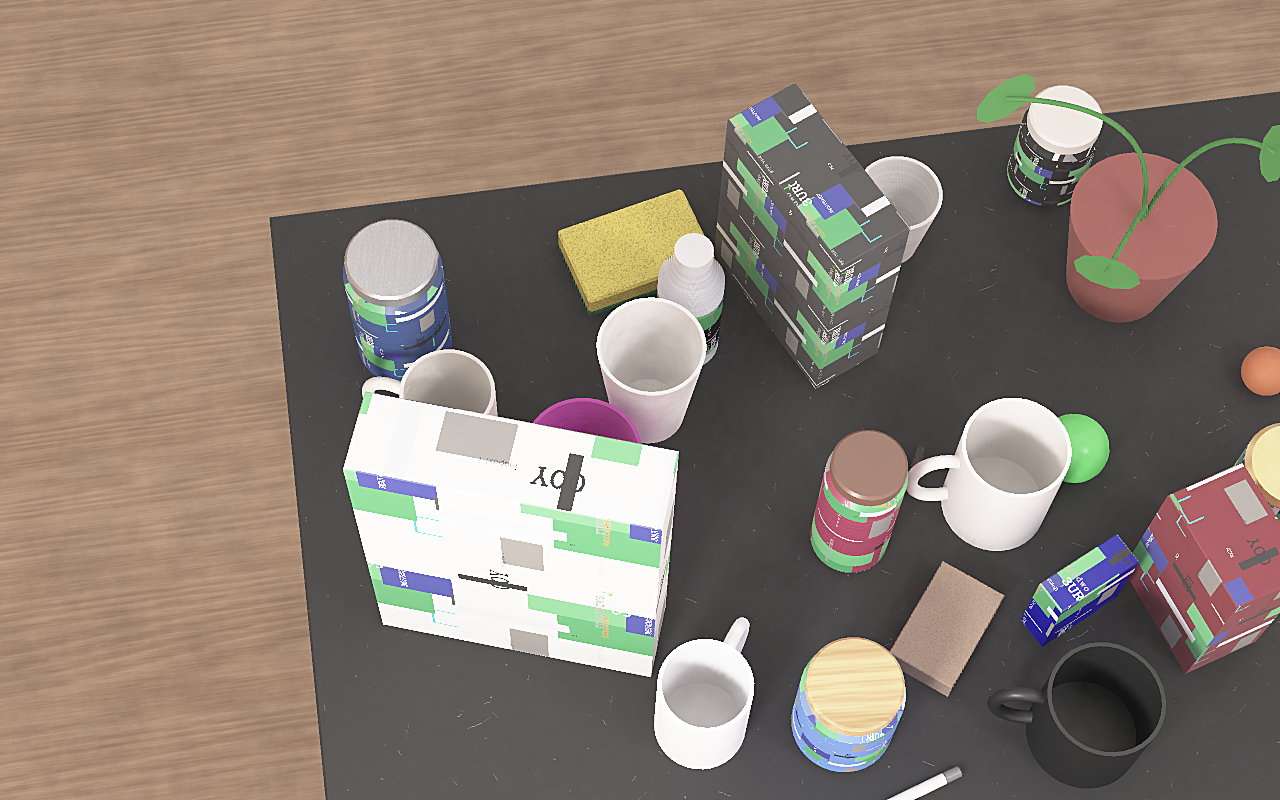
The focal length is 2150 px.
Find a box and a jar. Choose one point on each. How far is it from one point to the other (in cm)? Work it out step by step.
Box: pixel (513, 531), depth ~ 142.2 cm
Jar: pixel (1054, 147), depth ~ 174.3 cm
Offset across the image ~ 51.2 cm
Depth offset = 174.3 - 142.2 = 32.1 cm
Straight-line distance = sqrt(offset across the image**2 + depth offset**2) = sqrt(51.2**2 + 32.1**2) = 60.4 cm
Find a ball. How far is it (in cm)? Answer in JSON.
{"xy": [1262, 371], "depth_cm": 172.0}
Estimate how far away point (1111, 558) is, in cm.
160.0
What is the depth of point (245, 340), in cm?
255.2
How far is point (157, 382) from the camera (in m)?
2.526
